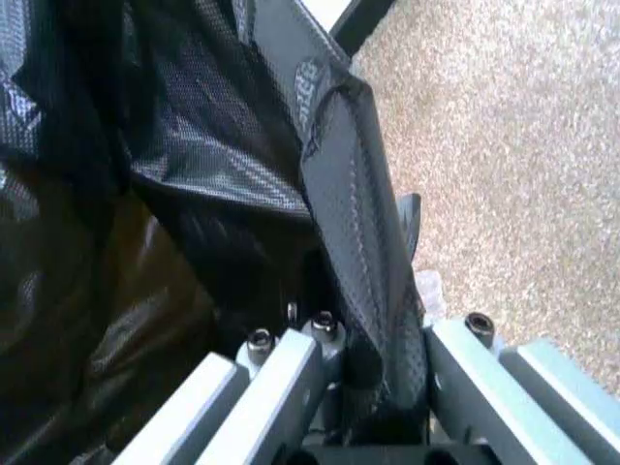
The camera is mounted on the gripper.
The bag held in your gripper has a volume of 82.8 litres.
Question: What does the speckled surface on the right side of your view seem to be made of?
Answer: It seems to be made of carpet fibres.

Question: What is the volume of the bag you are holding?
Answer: The bag's volume is 82.8 litres.

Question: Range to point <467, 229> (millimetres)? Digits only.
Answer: 320

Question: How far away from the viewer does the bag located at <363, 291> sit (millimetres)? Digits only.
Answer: 82

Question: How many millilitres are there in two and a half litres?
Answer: 2,500 millilitres

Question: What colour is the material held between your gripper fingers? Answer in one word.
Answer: Black

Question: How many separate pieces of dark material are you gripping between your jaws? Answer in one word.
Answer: One

